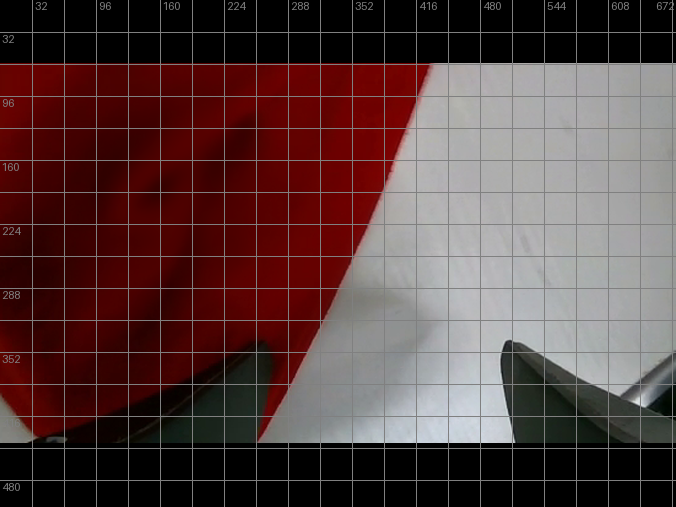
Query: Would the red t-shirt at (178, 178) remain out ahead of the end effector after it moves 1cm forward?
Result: Yes
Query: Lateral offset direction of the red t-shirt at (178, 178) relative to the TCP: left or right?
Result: Left
